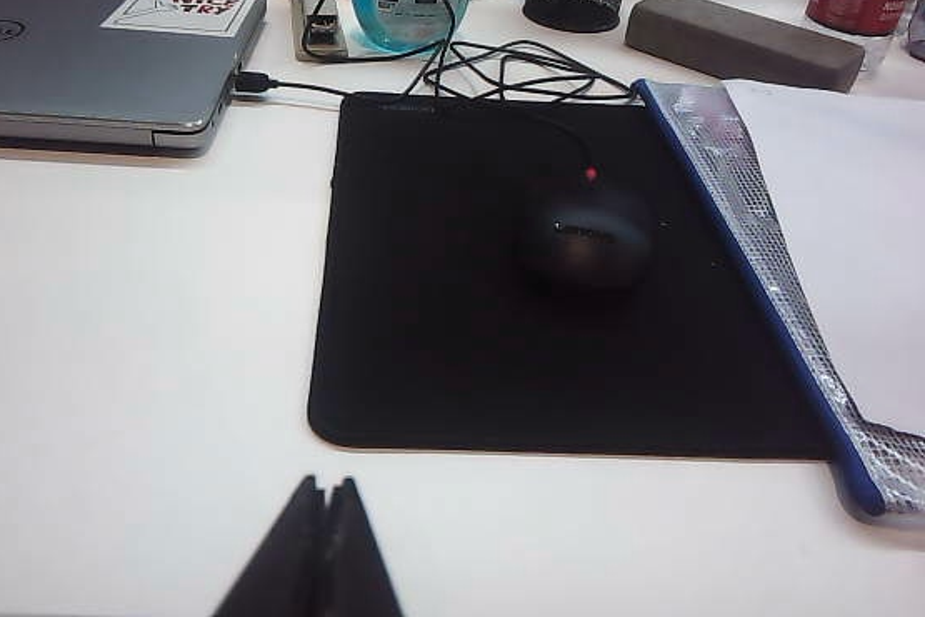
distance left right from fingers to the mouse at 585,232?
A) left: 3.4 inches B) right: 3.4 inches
B) right: 3.4 inches
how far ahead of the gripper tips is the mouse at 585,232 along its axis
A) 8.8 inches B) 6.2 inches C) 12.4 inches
A) 8.8 inches
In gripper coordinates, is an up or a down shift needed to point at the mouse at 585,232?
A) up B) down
B) down
